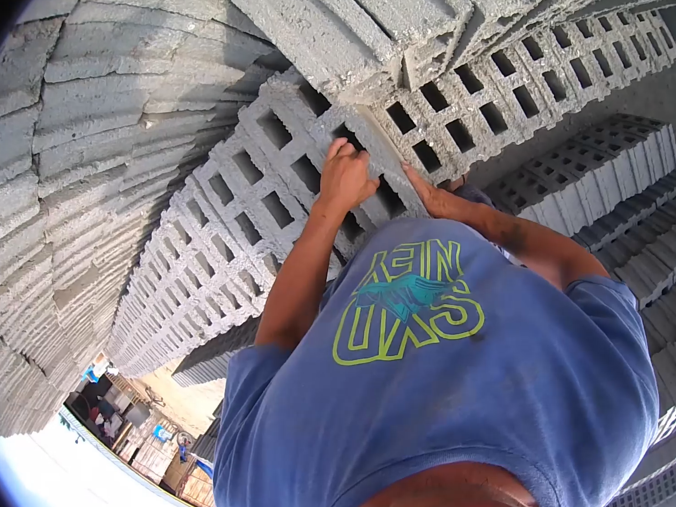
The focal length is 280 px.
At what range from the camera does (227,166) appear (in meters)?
0.558

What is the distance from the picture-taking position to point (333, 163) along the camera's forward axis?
45.5cm

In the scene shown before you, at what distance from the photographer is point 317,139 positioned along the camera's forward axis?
1.556 ft

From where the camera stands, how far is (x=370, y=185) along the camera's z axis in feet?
1.515

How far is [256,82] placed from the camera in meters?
0.558

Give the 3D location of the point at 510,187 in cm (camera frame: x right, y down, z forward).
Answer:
(70.4, -28.5, 98.0)

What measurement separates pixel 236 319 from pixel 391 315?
2.212 feet

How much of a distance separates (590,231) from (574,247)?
981 millimetres

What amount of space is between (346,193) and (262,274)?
0.335 metres

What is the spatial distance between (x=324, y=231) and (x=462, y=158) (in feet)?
1.312

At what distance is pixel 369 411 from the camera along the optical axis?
0.156 metres

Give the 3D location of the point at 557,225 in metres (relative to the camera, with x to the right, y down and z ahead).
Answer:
(0.764, -0.108, 0.757)

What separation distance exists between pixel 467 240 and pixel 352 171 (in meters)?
0.210

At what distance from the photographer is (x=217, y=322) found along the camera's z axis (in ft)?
2.725

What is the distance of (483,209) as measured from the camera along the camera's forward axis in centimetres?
43.1

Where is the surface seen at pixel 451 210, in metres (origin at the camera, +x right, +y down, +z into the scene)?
(0.200, -0.078, 0.467)

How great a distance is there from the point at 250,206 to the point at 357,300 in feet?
1.378

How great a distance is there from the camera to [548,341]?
14.9 cm
